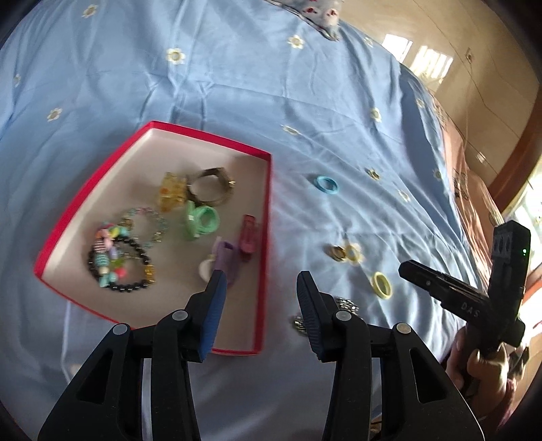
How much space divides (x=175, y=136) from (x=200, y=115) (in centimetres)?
10.4

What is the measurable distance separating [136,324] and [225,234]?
131mm

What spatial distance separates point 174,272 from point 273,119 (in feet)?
1.323

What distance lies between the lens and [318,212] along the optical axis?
299 mm

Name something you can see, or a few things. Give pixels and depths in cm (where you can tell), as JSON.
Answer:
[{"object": "wooden floor", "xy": [474, 84]}, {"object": "red box", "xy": [264, 216], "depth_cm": 24.6}, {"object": "gold ring", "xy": [337, 253]}, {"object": "yellow ring", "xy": [381, 286]}, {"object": "blue ring", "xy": [326, 185]}]

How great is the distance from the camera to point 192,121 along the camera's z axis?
1.152 feet

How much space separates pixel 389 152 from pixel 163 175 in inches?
25.05

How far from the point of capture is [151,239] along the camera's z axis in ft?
0.624

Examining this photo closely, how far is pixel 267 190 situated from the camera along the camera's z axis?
10.61 inches

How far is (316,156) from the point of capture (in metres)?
0.396

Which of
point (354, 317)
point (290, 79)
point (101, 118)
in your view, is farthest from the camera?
point (290, 79)

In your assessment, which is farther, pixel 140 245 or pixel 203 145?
pixel 203 145

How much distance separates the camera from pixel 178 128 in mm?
292

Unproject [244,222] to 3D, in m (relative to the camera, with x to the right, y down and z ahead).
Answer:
(-0.019, -0.001, 0.238)

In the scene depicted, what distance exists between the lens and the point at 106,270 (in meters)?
0.147

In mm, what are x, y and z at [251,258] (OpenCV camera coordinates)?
(-10, 36, 213)

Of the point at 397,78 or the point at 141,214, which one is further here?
the point at 397,78

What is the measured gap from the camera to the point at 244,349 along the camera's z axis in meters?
0.154
